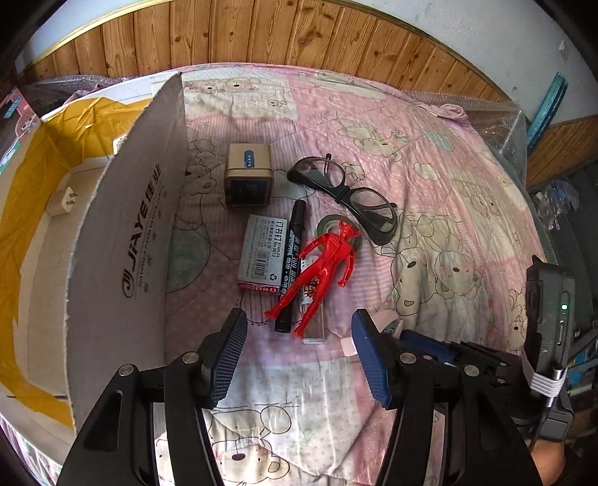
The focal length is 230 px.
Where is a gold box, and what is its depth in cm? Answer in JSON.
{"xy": [247, 180], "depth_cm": 20.2}
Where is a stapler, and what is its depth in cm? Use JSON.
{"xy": [386, 319], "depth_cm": 19.4}
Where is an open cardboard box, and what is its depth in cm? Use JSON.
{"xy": [123, 242], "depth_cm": 10.5}
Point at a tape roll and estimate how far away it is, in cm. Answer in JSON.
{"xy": [327, 226], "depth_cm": 23.6}
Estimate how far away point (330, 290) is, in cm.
21.2
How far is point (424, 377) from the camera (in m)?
0.063
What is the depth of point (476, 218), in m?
0.322
